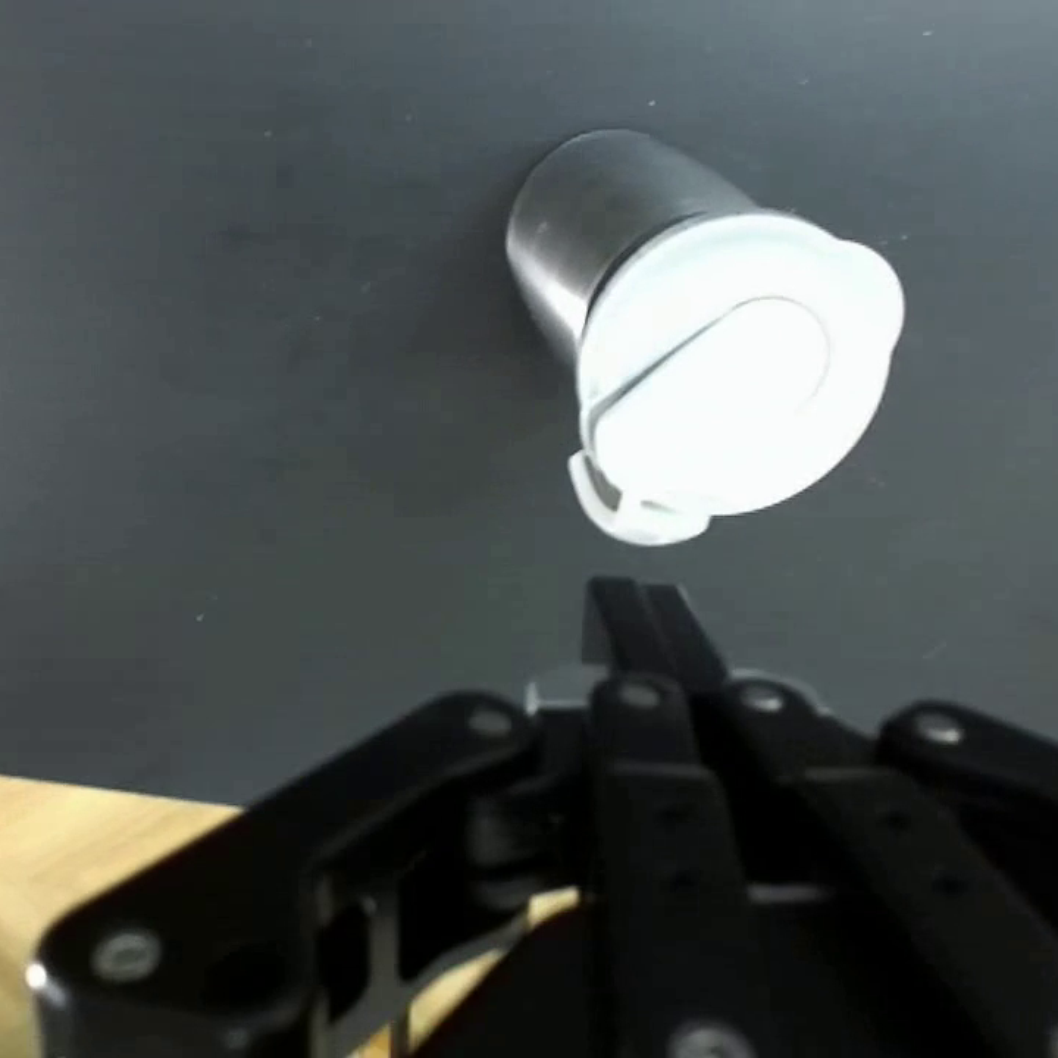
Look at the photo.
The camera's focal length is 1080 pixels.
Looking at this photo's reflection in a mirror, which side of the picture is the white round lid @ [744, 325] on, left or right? left
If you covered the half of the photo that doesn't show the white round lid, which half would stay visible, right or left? right
